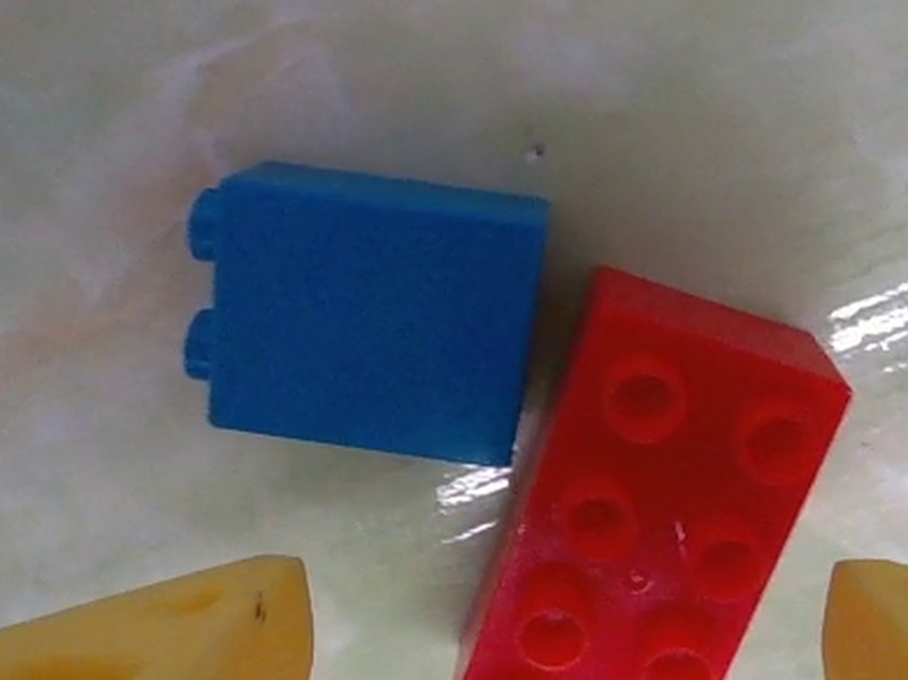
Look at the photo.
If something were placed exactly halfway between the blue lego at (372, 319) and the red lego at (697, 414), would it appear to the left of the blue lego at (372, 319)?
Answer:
no
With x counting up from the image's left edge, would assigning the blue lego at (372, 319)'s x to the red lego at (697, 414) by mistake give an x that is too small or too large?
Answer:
too small
